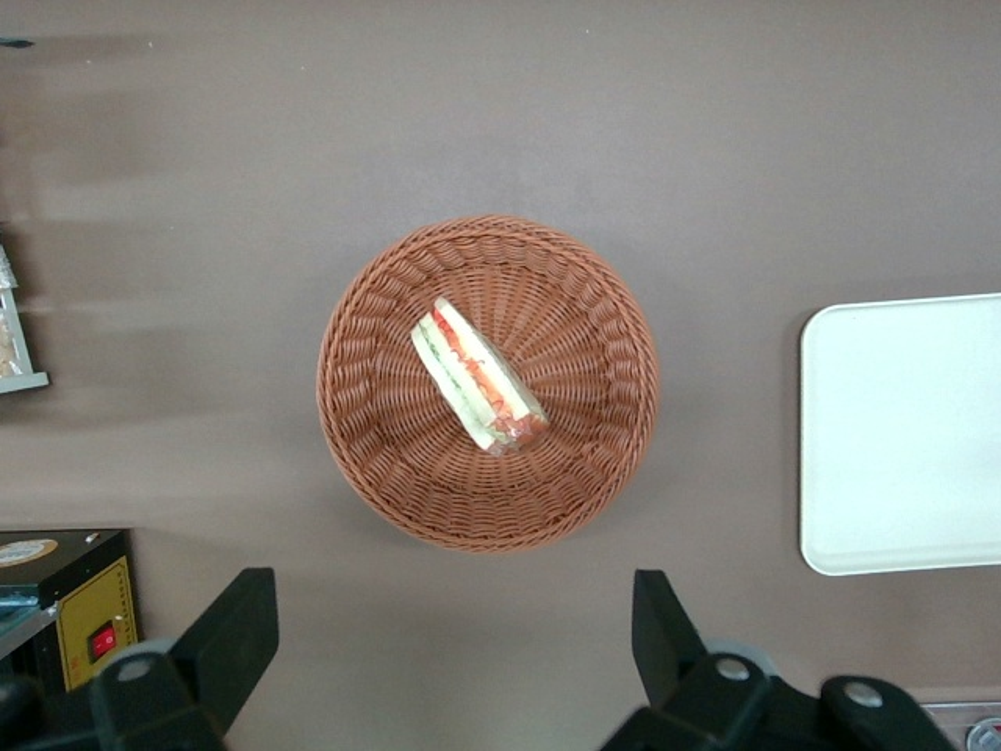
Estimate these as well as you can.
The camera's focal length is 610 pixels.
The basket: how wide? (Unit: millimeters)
292 millimetres.

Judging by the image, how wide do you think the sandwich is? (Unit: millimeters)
53 millimetres.

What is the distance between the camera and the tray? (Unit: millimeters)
578 millimetres.

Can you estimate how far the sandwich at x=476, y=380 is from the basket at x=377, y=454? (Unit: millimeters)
143 millimetres.

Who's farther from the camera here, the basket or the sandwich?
The basket.

